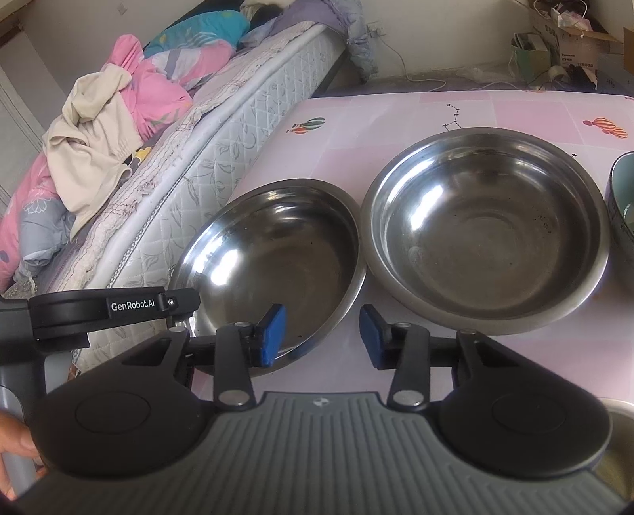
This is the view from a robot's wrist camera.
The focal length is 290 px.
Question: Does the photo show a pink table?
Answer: Yes.

